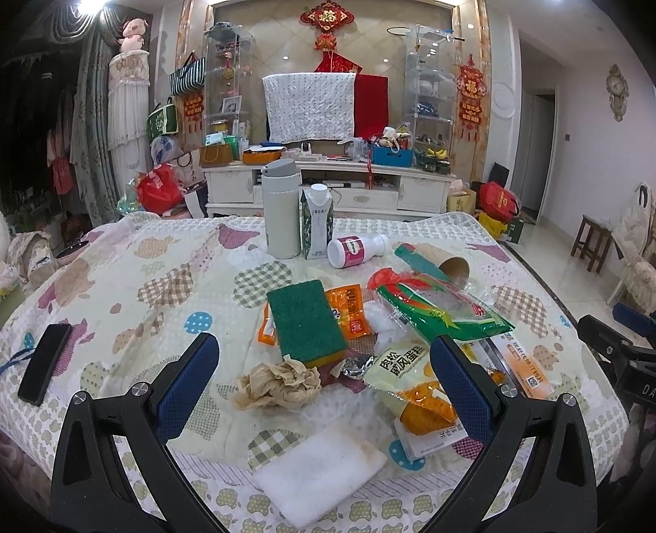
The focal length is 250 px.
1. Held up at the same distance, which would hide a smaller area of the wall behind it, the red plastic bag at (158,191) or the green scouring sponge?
The green scouring sponge.
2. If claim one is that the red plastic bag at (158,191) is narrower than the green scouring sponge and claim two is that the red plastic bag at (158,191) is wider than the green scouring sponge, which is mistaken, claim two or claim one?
Claim one.
